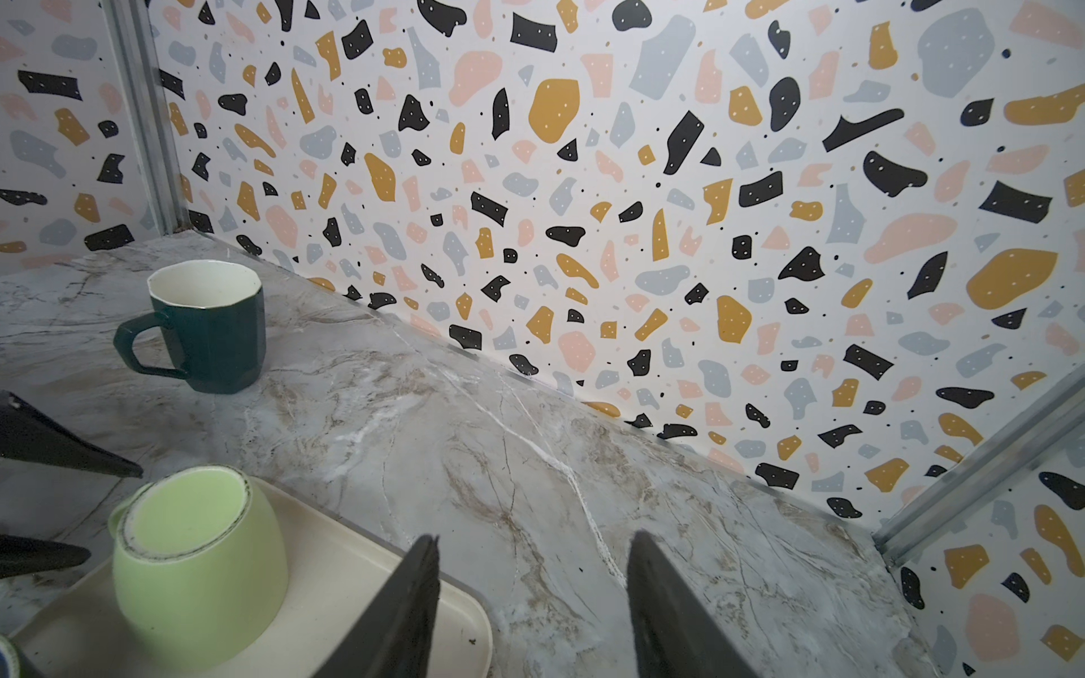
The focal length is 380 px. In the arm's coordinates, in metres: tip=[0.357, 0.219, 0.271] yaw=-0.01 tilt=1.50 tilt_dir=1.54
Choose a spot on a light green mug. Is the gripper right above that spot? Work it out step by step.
Light green mug: at (198, 538)
Spot straight below the gripper: below the picture
Offset right in the picture: about -0.149 m
Offset up in the picture: about 0.073 m
Picture right, in the arm's axes = (cos(yaw), sin(yaw)) = (cos(-0.01), sin(-0.01)) = (1.000, -0.010)
Picture up, in the arm's axes = (-sin(yaw), cos(yaw)) = (0.010, 1.000)
Move = offset right * picture right + offset up * picture up = -0.149 * (1.000, -0.010) + 0.073 * (0.010, 1.000) = (-0.148, 0.074) m
New position = tip + move = (0.357, 0.219) + (-0.148, 0.074) = (0.209, 0.293) m
Length of the move = sqrt((-0.148)^2 + 0.074^2) = 0.165 m
Lined up (within 0.02 m)? 0.165 >= 0.02, so no
